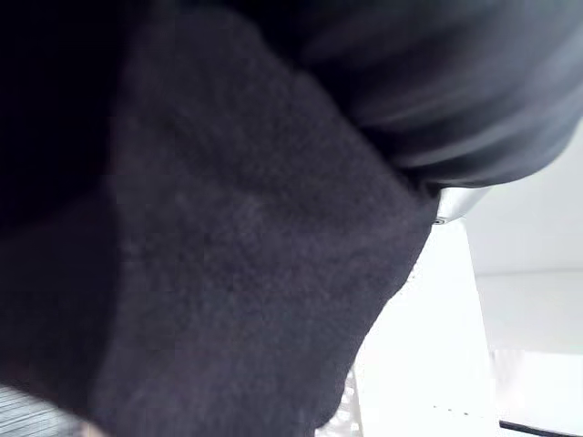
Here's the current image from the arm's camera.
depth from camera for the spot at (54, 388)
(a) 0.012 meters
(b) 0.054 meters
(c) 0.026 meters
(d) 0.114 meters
(b)
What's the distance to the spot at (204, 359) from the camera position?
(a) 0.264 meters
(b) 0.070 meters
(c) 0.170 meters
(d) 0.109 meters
(b)
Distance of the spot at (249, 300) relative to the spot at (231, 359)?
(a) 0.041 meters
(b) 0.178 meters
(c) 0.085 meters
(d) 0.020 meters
(d)
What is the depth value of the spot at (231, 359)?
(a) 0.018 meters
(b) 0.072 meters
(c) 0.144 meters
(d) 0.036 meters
(b)
